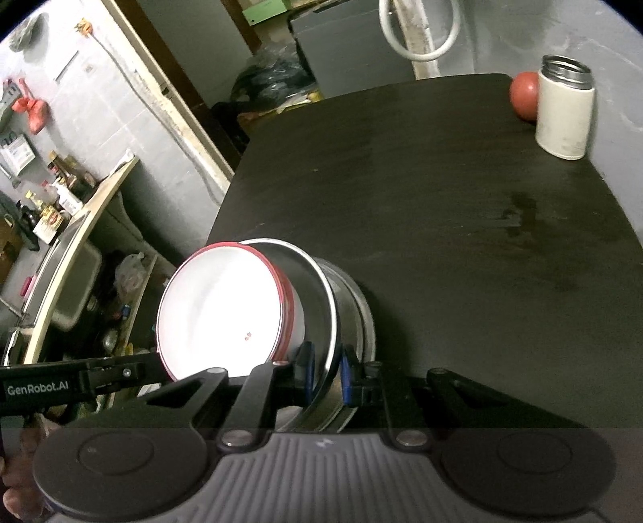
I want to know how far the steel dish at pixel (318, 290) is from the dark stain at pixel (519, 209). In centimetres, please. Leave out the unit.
21
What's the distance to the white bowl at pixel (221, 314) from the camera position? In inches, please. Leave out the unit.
7
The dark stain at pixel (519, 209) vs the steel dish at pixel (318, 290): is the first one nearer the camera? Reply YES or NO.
NO
